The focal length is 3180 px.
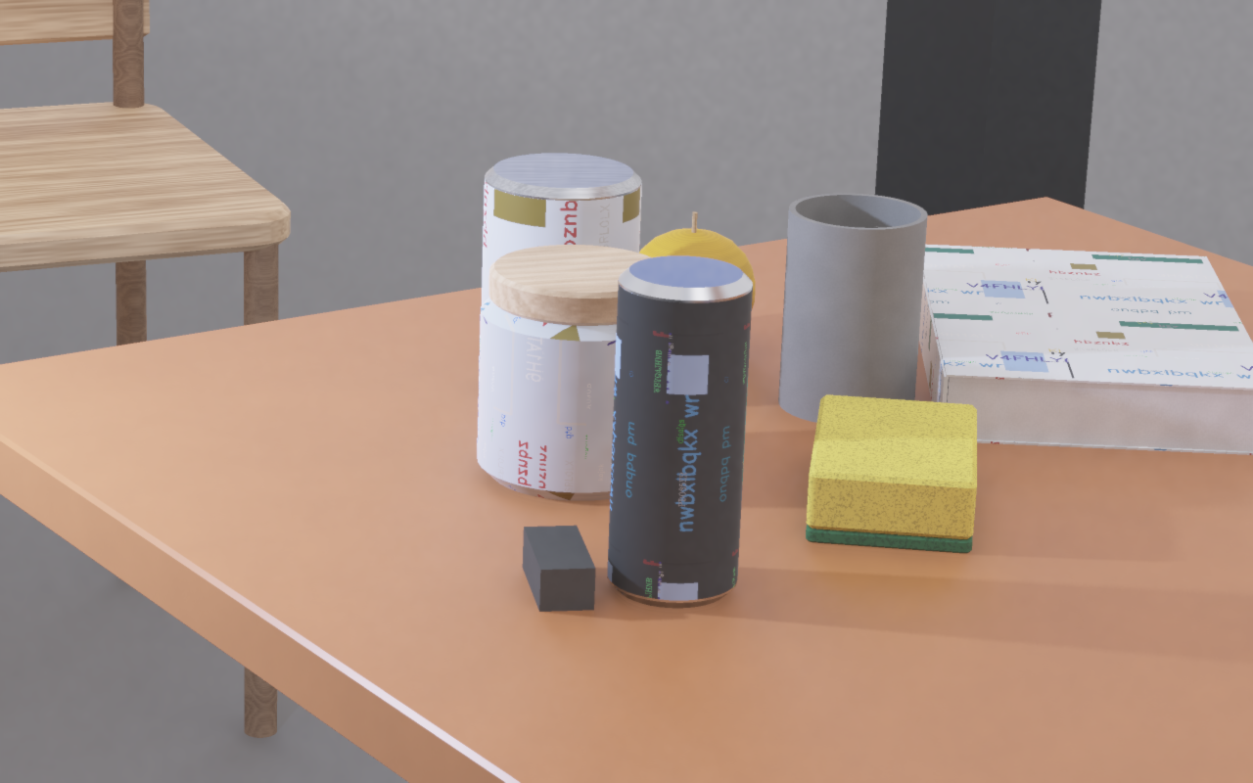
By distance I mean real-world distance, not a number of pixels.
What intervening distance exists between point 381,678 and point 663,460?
0.14 metres

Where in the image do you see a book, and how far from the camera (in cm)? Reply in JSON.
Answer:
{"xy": [1088, 348], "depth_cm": 151.8}

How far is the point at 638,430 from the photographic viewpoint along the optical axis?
125.3 cm

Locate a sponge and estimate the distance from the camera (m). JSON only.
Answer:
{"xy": [893, 475], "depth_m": 1.341}

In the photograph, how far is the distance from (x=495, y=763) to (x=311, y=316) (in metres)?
0.54

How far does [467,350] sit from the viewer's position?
1587mm

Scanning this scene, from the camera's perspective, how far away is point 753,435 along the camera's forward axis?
148.1 cm

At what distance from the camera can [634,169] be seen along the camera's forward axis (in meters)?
4.59

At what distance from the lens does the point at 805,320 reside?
1.49 m

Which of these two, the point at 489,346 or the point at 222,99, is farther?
the point at 222,99

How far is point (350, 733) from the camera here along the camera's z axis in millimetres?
1209

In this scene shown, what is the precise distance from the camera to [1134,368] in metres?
1.49

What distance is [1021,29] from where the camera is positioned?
2873 mm

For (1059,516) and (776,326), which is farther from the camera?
(776,326)

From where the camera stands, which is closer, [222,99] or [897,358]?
[897,358]

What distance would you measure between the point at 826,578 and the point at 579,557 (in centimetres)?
10.9

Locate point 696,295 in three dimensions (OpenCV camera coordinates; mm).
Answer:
(27, -37, 1231)

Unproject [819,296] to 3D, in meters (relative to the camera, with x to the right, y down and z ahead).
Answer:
(0.090, -0.045, 1.482)

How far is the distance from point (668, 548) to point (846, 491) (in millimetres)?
111
